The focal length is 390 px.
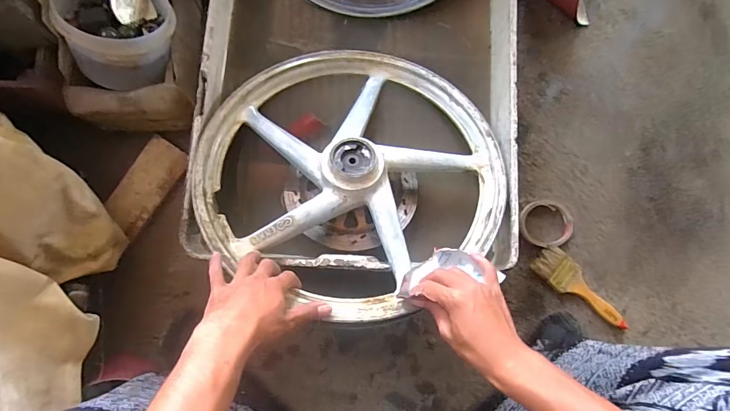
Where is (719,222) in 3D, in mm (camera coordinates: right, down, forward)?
(635, 31, 693)

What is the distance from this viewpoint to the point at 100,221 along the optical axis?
580 millimetres

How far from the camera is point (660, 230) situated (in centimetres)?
69.5

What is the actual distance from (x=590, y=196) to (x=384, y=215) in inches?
15.83

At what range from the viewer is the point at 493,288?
434mm

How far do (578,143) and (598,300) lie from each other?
0.913 feet

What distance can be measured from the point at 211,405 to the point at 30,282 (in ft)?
1.148

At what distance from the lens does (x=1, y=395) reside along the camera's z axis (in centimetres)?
38.8

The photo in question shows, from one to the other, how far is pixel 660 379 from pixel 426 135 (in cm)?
52.0

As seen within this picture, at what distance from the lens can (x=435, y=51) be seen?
0.760 m

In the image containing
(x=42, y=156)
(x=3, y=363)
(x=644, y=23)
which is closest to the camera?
(x=3, y=363)

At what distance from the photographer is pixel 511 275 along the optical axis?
668mm

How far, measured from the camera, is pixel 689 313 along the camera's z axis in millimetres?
662

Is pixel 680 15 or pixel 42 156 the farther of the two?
pixel 680 15

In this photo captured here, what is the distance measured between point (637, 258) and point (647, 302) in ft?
0.244

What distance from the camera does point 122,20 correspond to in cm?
56.0

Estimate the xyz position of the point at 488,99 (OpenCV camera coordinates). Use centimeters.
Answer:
(21.3, -18.3, 66.7)

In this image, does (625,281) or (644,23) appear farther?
(644,23)

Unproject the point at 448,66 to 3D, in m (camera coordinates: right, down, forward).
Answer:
(0.159, -0.264, 0.736)

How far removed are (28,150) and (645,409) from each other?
75.4cm

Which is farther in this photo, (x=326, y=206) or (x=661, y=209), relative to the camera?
(x=661, y=209)

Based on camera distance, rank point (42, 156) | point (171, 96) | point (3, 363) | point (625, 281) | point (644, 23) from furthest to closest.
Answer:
point (644, 23)
point (625, 281)
point (171, 96)
point (42, 156)
point (3, 363)

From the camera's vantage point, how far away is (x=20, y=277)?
0.459 m
